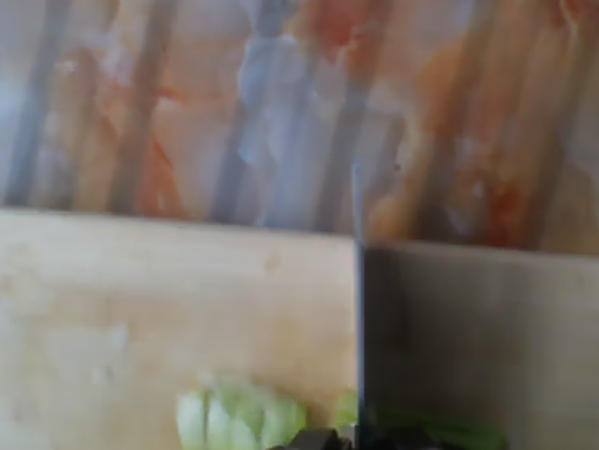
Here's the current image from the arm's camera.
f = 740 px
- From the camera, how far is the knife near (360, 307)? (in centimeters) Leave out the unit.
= 26.8
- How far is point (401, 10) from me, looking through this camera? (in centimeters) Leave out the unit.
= 28.2
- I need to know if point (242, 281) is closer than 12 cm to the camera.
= No
